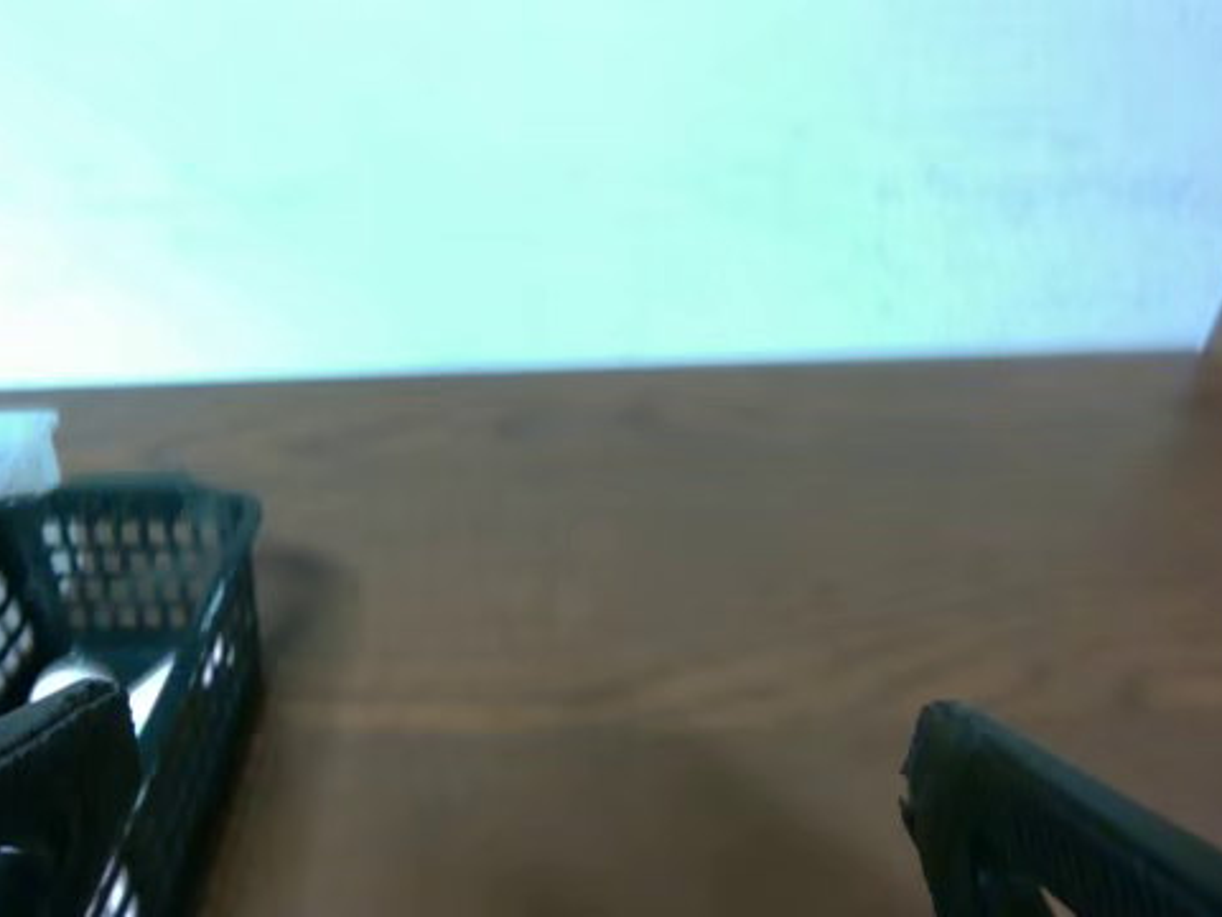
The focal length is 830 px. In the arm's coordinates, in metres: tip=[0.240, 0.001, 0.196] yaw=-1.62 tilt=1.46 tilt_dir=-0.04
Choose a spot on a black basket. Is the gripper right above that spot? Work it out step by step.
Black basket: pixel (95, 569)
Going straight down, the gripper lands: below the picture
Offset right in the picture: about -0.205 m
Offset up in the picture: about 0.229 m
Picture right, in the arm's axes = (cos(yaw), sin(yaw)) = (cos(-1.62), sin(-1.62)) = (-0.049, -0.999)
Picture up, in the arm's axes = (-sin(yaw), cos(yaw)) = (0.999, -0.049)
Move = offset right * picture right + offset up * picture up = -0.205 * (-0.049, -0.999) + 0.229 * (0.999, -0.049) = (0.239, 0.194) m
New position = tip + move = (0.240, 0.001) + (0.239, 0.194) = (0.479, 0.195) m
Distance to move = sqrt(0.239^2 + 0.194^2) = 0.308 m
Lined up (within 0.02 m)? 0.308 >= 0.02, so no
